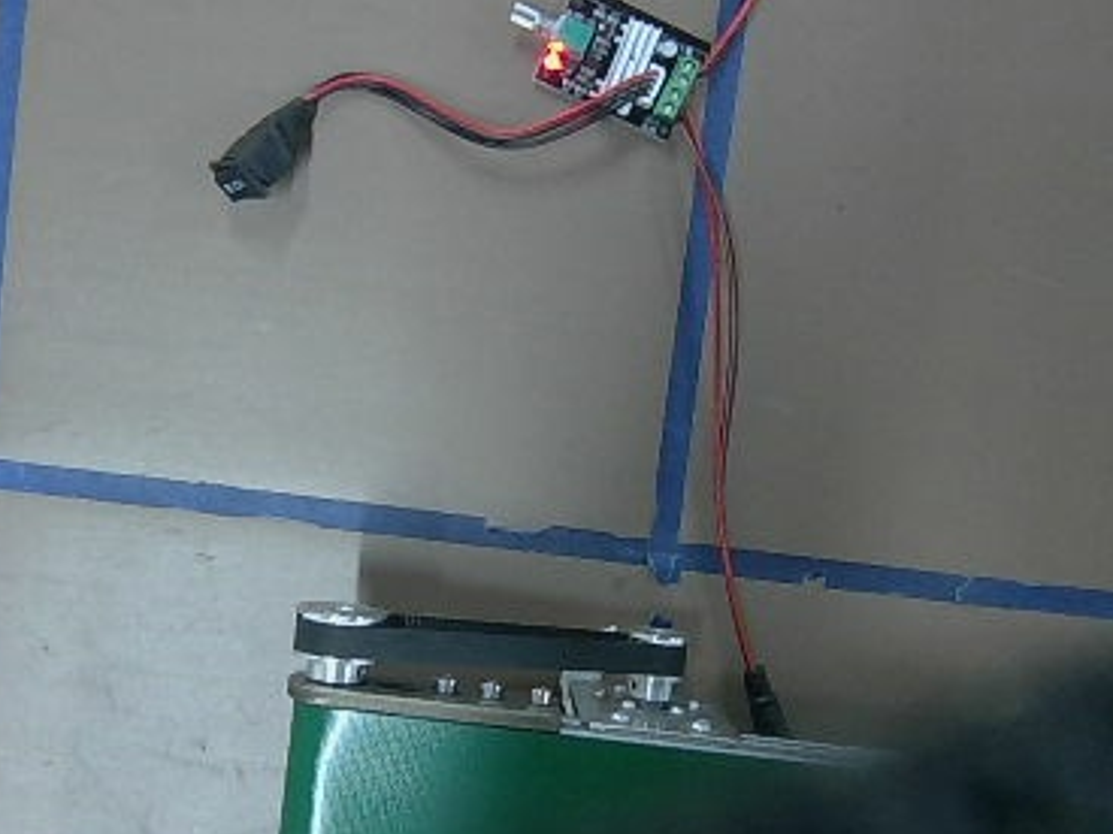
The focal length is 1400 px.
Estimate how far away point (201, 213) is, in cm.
47.2
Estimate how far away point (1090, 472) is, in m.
0.482
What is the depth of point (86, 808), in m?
0.486
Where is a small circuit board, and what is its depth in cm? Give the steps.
Pixel: (600, 40)
Opposite edges: (542, 25), (690, 94)
Size in the image = √((690 - 542)² + (94 - 25)²) = 163 px
Real size ≈ 5.4 cm
Distance from the camera = focal length · real size / size in the image = 1400 · 5.4 / 163 = 46.4 cm
